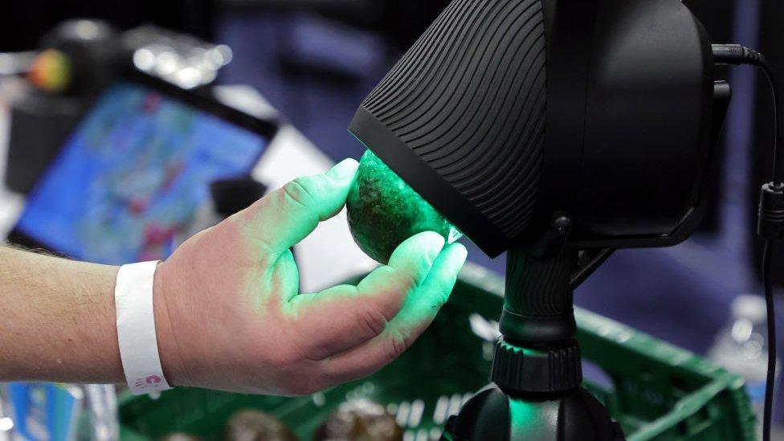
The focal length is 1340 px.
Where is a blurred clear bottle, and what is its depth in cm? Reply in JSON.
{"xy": [745, 346], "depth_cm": 158.8}
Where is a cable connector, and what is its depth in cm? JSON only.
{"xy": [736, 55], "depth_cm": 63.6}
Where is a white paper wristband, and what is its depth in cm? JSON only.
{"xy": [138, 328], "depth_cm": 67.6}
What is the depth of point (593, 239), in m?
0.640
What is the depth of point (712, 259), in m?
1.990
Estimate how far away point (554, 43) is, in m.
0.600
